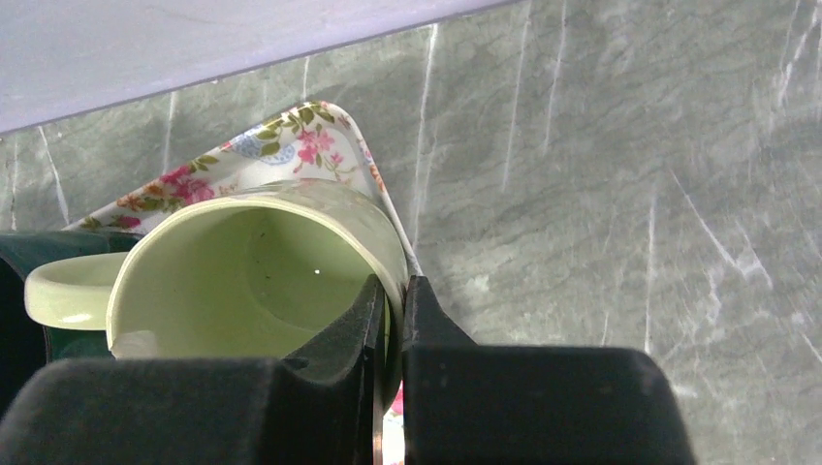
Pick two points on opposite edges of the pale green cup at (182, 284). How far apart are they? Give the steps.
Actual size ≈ 12.0 cm
Edge pixels: (28, 311), (402, 248)
Size in the image = sqrt((402 - 28)^2 + (311 - 248)^2) = 379 px
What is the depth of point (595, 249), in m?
0.199
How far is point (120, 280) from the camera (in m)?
0.121
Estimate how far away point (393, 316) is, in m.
0.101
